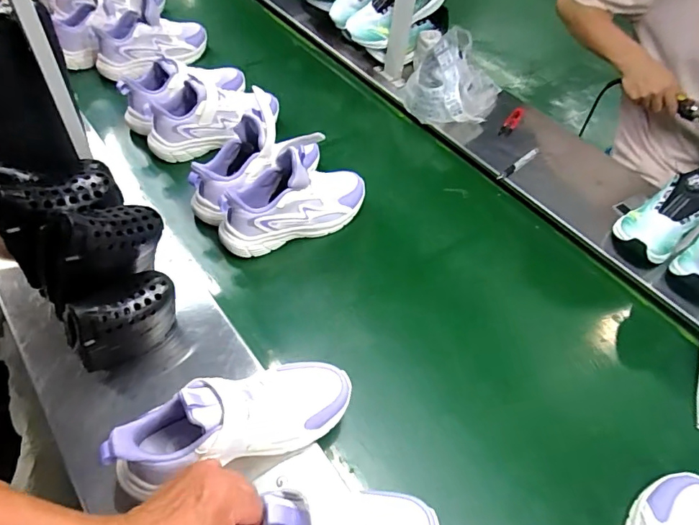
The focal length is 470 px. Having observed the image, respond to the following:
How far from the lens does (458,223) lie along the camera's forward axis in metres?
0.835

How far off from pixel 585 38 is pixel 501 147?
1.147 ft

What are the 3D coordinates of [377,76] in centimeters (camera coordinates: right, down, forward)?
(6.4, -42.4, 108.6)

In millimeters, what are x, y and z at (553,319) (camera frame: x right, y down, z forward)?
(309, 86, 725)

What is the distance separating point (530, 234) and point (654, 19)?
55.1 centimetres

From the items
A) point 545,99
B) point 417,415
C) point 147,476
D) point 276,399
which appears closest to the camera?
point 147,476

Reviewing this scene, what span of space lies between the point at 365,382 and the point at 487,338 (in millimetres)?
193

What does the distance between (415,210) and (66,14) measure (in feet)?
3.022

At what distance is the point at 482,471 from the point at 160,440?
1.256ft

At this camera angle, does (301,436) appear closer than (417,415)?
Yes

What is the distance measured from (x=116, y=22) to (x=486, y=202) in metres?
0.858

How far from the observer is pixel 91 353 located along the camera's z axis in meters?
0.539

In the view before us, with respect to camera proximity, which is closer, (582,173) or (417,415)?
(417,415)

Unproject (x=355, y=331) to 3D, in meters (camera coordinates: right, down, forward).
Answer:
(0.009, 0.099, 0.678)

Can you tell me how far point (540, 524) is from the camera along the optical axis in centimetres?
56.2

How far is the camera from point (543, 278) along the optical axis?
771 mm

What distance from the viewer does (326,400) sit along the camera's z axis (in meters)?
0.538

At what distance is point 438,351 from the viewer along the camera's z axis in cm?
66.3

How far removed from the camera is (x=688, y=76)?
970mm

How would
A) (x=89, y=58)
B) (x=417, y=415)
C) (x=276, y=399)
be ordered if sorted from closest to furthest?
(x=276, y=399) → (x=417, y=415) → (x=89, y=58)

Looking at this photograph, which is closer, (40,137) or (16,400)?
(40,137)

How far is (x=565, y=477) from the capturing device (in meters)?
0.587

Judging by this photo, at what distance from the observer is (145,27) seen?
0.985 meters
